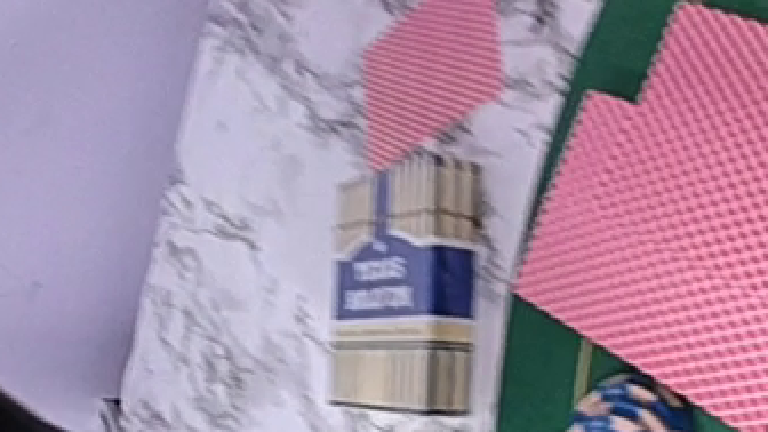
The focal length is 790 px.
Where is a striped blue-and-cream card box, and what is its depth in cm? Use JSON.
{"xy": [408, 218], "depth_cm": 27.9}
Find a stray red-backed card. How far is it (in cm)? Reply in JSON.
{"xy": [433, 69], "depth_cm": 30.8}
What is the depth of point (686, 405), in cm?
19.4
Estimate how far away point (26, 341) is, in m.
0.62
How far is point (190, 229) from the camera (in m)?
0.53
